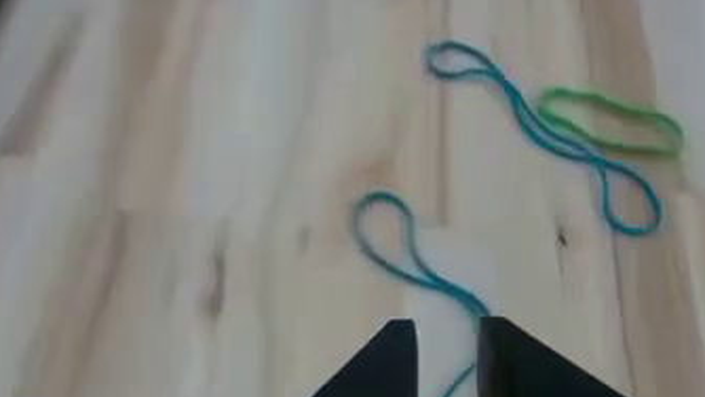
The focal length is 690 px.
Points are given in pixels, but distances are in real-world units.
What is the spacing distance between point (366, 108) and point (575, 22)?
0.441ft

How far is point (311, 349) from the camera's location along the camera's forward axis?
28.4cm

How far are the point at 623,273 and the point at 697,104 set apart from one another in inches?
4.51

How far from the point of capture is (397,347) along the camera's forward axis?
9.2cm

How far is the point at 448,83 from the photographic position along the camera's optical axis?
0.360 m

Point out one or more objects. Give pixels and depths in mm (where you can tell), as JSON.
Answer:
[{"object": "green band", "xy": [611, 119]}, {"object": "blue rubber band", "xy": [444, 286]}, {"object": "wooden table", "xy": [197, 161], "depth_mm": 333}]

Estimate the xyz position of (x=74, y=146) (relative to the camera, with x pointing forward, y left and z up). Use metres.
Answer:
(0.338, 0.133, 0.024)

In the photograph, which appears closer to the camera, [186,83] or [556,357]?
[556,357]

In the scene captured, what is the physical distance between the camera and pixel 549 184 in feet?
1.070

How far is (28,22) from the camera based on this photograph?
380 millimetres

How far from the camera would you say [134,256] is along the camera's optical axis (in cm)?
30.6

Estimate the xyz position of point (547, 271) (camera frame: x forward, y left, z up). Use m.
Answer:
(0.302, -0.088, -0.033)

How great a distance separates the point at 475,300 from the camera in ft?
0.965

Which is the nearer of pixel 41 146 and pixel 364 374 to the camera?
pixel 364 374

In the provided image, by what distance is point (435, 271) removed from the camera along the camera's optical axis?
0.992 feet

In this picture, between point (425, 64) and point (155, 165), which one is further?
point (425, 64)

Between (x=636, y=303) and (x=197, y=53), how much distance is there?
252mm
